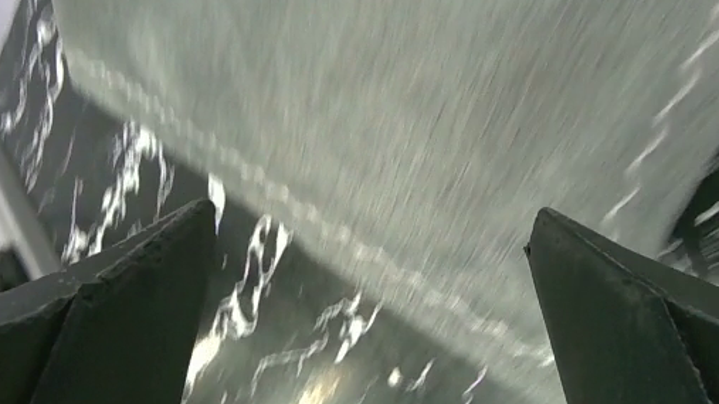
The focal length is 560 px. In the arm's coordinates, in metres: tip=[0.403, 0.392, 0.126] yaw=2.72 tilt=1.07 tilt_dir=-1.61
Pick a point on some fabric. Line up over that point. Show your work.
Fabric: pixel (426, 21)
Where the gripper would land: (512, 206)
Gap right in the image ≈ -0.038 m
Gap up in the image ≈ 0.086 m
Image right, in the arm's axes = (cos(yaw), sin(yaw)) = (cos(2.72), sin(2.72)) = (-0.912, 0.409)
Image up, in the arm's axes = (-sin(yaw), cos(yaw)) = (-0.409, -0.912)
Move = gap right · image right + gap up · image up = -0.038 · (-0.912, 0.409) + 0.086 · (-0.409, -0.912) = (-0.001, -0.094) m
Target = tip + move = (0.403, 0.392) + (-0.001, -0.094) = (0.402, 0.298) m
Length of the move = √((-0.001)² + (-0.094)²) = 0.094 m
Lined up already (within 0.02 m)? 0.094 ≥ 0.02, so no
